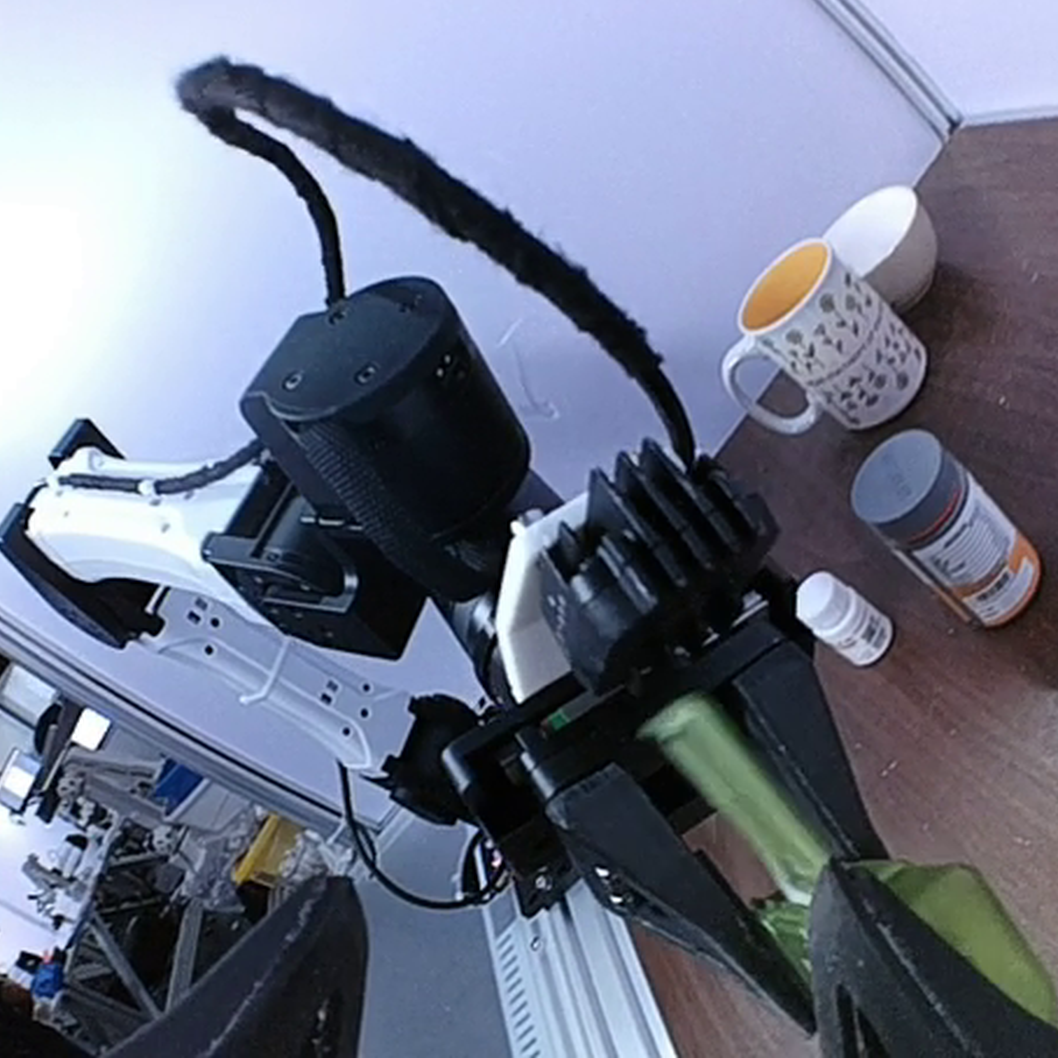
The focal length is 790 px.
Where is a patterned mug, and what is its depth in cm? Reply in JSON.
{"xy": [812, 318], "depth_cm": 48.9}
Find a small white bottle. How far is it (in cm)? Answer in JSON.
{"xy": [833, 609], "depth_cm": 41.1}
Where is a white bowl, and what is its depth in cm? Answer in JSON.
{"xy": [879, 236], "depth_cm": 58.1}
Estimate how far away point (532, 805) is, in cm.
18.9
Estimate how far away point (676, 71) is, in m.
0.67
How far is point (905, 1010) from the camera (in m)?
0.07
